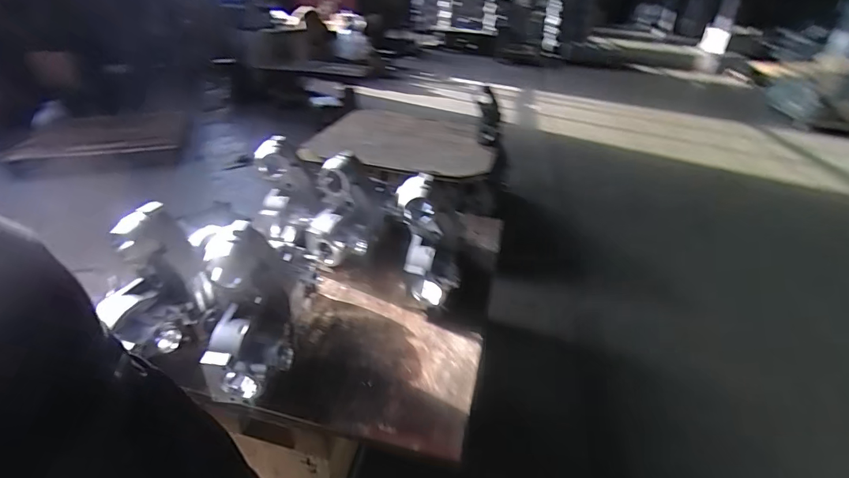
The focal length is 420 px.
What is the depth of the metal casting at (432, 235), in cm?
124.0
